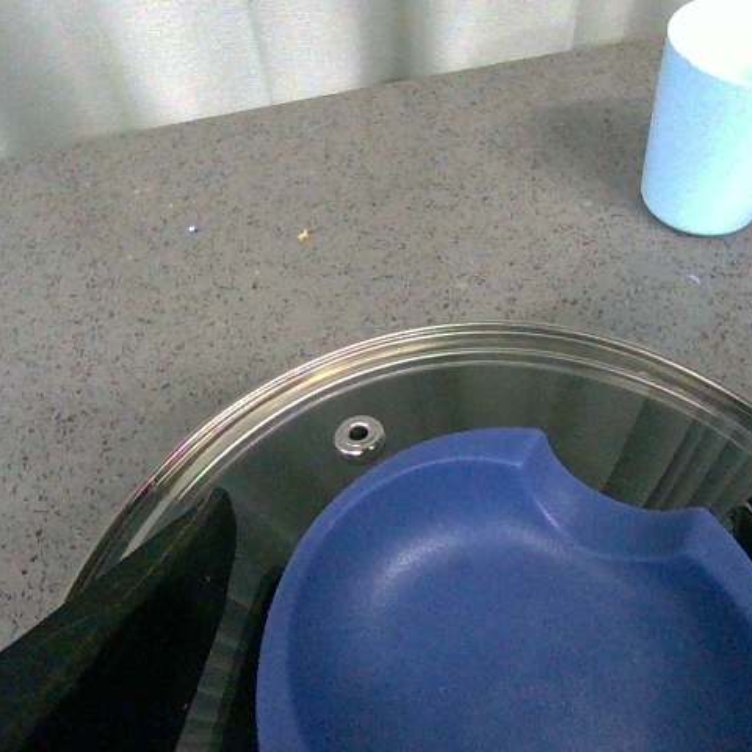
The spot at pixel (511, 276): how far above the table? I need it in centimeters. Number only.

0

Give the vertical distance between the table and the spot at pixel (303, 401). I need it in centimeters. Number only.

9

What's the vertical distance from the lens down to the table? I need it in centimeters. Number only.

20

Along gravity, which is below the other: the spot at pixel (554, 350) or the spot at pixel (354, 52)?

spot at pixel (354, 52)

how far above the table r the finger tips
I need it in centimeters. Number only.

11

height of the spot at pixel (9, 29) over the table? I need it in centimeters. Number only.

5

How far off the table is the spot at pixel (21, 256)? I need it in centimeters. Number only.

0

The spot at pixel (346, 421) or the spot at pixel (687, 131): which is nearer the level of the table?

spot at pixel (687, 131)

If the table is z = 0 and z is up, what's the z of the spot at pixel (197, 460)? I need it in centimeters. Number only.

9

